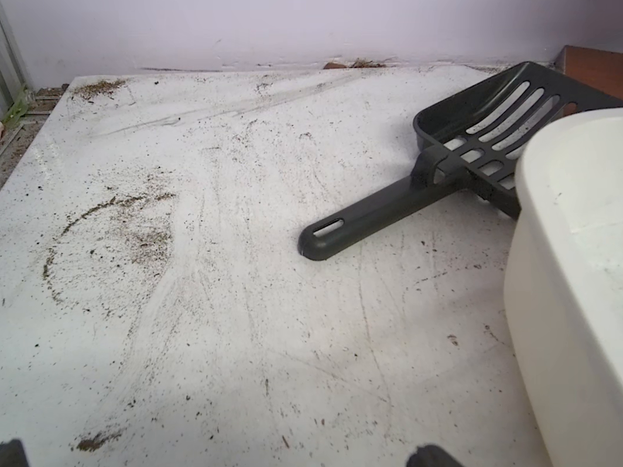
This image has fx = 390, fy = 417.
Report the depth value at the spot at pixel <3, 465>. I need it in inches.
approx. 2.8 inches
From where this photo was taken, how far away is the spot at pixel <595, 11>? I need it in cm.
approx. 43.1 centimetres
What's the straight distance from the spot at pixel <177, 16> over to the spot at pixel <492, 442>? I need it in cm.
approx. 40.4 centimetres
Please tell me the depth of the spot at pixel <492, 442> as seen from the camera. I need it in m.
approx. 0.187 metres
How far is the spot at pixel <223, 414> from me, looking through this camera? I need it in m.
approx. 0.179 metres
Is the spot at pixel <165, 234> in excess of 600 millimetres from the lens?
no
